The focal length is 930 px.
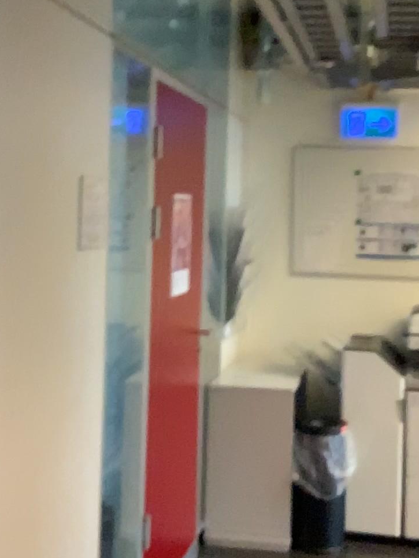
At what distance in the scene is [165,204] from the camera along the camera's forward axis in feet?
11.5

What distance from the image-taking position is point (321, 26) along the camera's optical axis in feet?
10.7

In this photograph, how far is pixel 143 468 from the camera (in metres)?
3.49

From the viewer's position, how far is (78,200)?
271 cm

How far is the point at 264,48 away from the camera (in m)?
4.34

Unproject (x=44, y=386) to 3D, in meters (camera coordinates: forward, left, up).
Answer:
(2.52, 0.43, -0.28)

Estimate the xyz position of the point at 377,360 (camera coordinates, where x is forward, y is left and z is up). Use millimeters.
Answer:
(4818, -867, -419)

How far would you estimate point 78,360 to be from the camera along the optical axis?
2.78 meters

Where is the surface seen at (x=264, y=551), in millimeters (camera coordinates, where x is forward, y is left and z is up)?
(4569, -268, -1295)

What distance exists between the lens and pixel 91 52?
2.79 meters

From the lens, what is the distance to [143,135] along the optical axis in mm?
3344

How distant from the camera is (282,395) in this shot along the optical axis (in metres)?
4.55
